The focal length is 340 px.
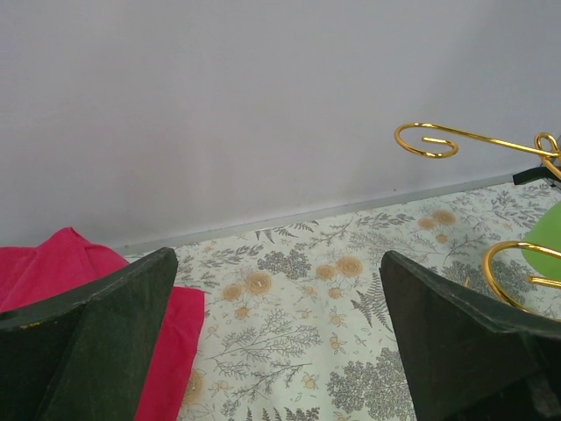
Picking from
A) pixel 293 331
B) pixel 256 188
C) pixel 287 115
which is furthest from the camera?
pixel 256 188

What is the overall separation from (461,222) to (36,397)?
657 mm

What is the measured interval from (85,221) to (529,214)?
773 millimetres

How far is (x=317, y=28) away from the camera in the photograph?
42.3 centimetres

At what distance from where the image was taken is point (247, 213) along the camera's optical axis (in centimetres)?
61.4

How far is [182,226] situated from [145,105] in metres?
0.229

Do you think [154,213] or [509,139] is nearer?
[154,213]

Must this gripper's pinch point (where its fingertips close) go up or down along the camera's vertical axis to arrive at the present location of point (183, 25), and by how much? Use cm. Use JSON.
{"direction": "up", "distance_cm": 23.4}

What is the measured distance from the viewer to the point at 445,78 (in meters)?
0.521

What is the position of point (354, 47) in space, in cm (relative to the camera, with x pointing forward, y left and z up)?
(45.1, -9.6, 22.3)

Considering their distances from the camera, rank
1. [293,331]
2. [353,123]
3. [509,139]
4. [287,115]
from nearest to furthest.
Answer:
1. [293,331]
2. [287,115]
3. [353,123]
4. [509,139]

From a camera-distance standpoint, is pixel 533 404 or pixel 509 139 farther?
pixel 509 139

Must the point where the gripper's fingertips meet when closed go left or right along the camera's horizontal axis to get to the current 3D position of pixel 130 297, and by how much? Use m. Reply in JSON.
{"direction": "left", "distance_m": 0.044}

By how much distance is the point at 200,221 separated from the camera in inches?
23.54

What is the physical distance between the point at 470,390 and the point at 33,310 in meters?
0.106

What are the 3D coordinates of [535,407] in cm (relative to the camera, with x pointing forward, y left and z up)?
(6.3, -4.7, -3.6)

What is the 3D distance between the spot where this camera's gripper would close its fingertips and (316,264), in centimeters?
40.7

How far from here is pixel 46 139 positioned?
0.433m

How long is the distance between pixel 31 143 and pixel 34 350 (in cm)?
47.0

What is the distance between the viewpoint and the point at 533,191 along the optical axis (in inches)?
26.25

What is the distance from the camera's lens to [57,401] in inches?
2.92

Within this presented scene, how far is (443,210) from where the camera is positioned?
0.631 metres

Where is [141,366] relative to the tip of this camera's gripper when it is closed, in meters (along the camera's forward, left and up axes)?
(-0.033, 0.045, -0.033)

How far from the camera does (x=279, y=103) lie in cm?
48.1

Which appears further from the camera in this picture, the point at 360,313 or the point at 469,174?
the point at 469,174

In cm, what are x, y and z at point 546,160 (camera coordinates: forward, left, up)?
(27.7, -21.7, 4.6)

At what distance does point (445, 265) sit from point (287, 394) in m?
0.318
